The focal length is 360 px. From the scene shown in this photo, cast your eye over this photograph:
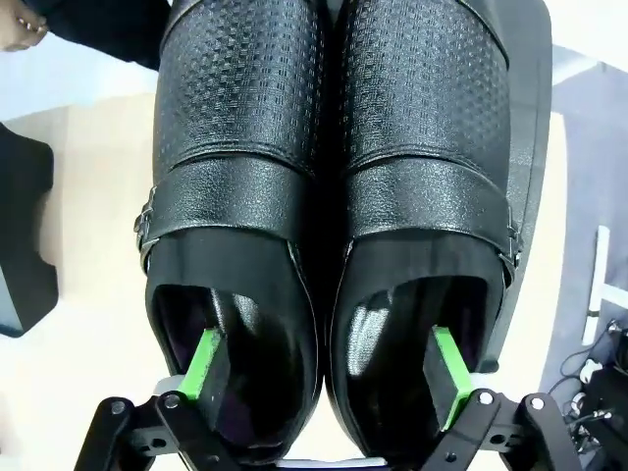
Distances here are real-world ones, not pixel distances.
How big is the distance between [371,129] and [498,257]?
57 mm

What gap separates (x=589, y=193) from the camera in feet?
3.56

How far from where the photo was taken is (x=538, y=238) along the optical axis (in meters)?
0.28

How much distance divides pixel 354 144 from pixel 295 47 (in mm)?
41

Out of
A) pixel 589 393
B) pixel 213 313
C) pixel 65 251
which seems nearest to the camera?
pixel 213 313

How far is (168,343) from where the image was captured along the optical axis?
0.12 m

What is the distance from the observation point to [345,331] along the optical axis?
111 millimetres

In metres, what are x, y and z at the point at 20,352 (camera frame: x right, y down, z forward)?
(-0.362, 0.135, 0.312)

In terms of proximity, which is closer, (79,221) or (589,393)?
(79,221)

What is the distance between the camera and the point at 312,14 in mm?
113

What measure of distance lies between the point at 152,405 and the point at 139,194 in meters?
0.24

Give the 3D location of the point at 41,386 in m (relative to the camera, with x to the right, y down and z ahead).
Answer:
(-0.331, 0.174, 0.314)

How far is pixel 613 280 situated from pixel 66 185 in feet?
5.71

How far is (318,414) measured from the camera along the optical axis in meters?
0.29

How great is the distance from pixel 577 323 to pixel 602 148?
722 mm

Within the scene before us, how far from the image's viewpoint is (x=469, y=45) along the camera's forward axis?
0.352ft

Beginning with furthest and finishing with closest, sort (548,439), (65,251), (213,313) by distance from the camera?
(65,251) → (213,313) → (548,439)

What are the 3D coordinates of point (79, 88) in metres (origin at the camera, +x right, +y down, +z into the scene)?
(-0.243, -0.159, 0.286)

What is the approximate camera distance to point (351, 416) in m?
0.12

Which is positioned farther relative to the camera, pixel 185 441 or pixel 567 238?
pixel 567 238

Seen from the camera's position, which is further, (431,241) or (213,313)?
(213,313)

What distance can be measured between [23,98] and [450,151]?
0.44 m

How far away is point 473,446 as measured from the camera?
0.07 metres
